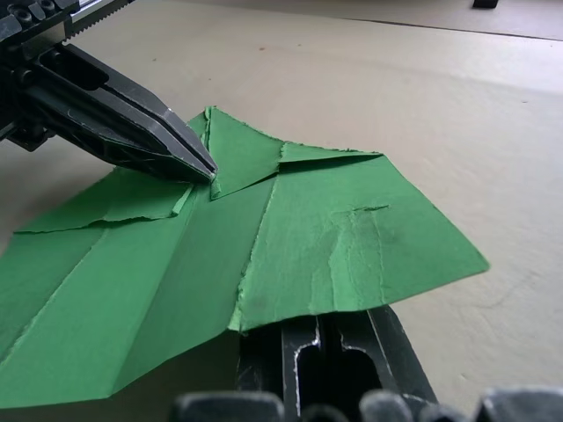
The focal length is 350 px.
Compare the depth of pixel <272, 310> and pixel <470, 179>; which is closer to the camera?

Pixel <272, 310>.

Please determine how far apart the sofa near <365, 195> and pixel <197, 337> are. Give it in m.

This photo doesn't show any sofa.

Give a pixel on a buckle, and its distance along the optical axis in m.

I don't see the buckle anywhere in the frame.

